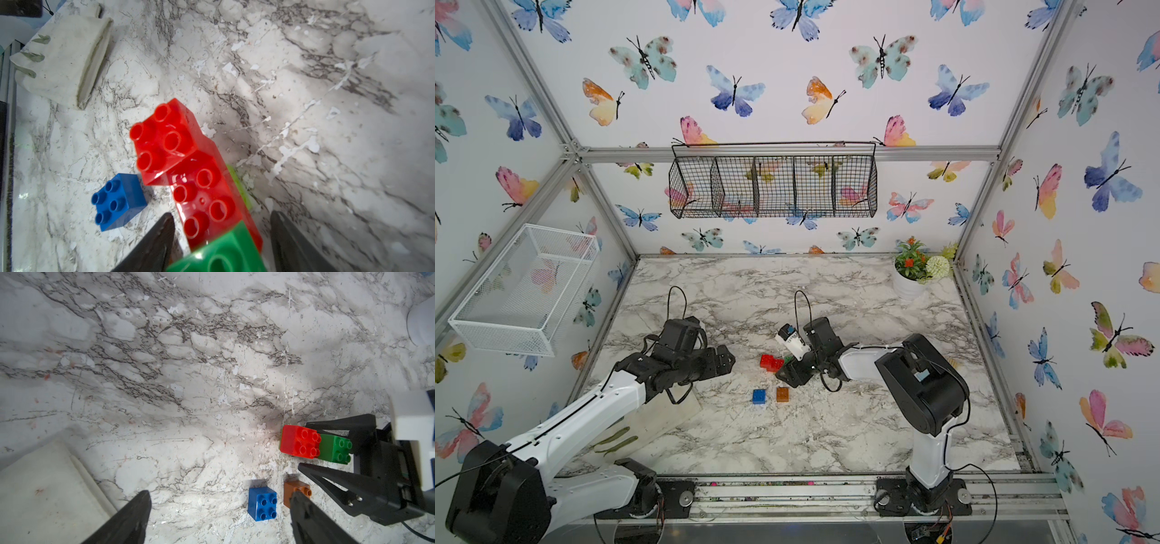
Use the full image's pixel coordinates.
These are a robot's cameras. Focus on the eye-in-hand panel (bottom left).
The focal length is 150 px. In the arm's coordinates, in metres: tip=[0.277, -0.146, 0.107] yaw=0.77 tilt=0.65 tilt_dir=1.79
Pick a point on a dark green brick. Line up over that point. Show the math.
Dark green brick: pixel (335, 449)
Spot straight below the gripper: (189, 461)
Gap right in the picture ≈ 0.164 m
Gap up in the picture ≈ 0.012 m
Picture right, in the arm's axes = (cos(yaw), sin(yaw)) = (cos(0.77), sin(0.77)) = (0.718, 0.696)
Picture up, in the arm's axes = (-sin(yaw), cos(yaw)) = (-0.696, 0.718)
Move = gap right · picture right + gap up · picture up = 0.164 · (0.718, 0.696) + 0.012 · (-0.696, 0.718) = (0.109, 0.123) m
Target = tip + move = (0.277, -0.146) + (0.109, 0.123) = (0.386, -0.023) m
Distance to move = √(0.109² + 0.123²) = 0.164 m
Lined up to begin with (within 0.02 m)? 0.164 ≥ 0.02, so no
